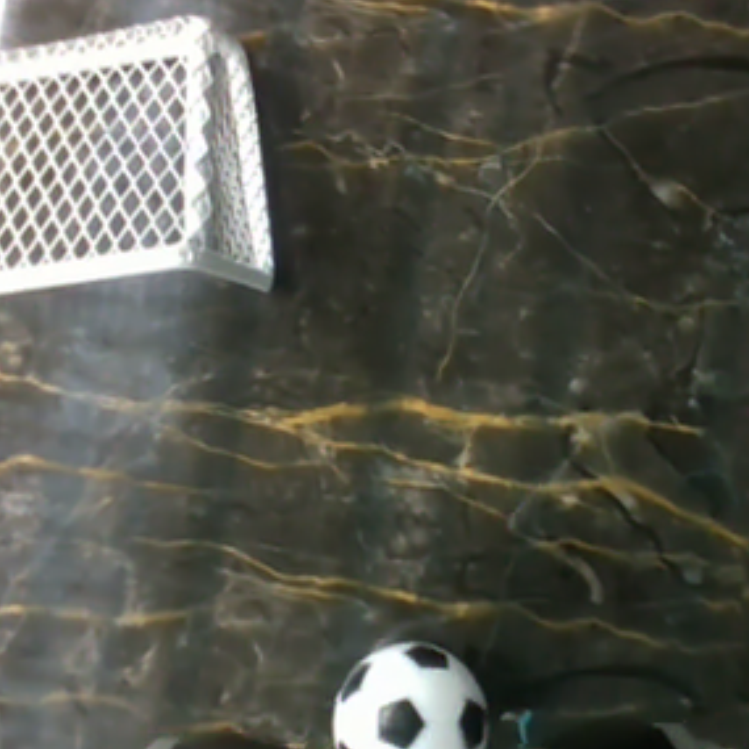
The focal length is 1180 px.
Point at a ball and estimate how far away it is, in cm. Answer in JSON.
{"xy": [411, 710], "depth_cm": 26.0}
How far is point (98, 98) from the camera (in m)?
0.301
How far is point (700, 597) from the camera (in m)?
0.285
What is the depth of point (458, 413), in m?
0.293
